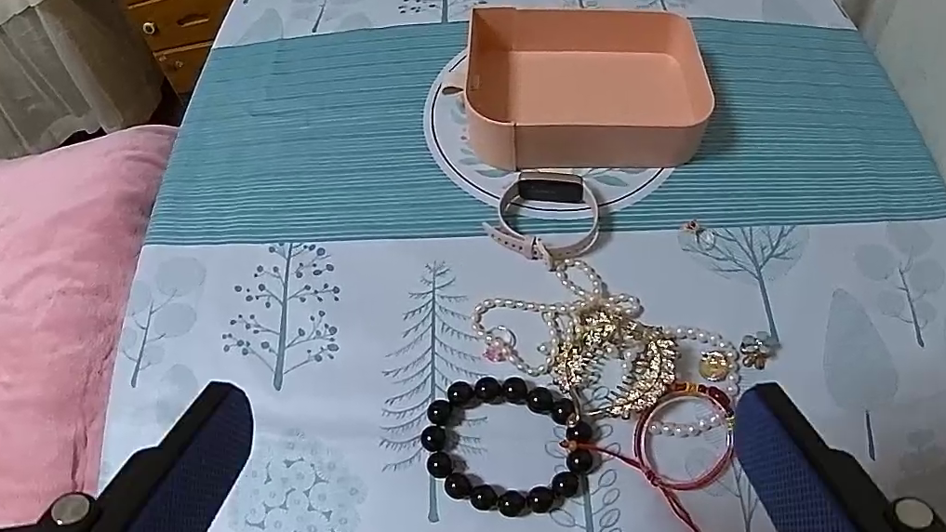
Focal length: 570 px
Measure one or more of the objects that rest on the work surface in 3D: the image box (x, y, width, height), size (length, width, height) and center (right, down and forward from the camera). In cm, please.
gold bracelet: [549, 300, 129, 119], [6.8, 6.3, 2.6], [8.0, 5.4, 31.6] cm
pink rectangular box: [465, 7, 249, 163], [18.5, 14.2, 4.7], [8.6, -13.5, 40.3] cm

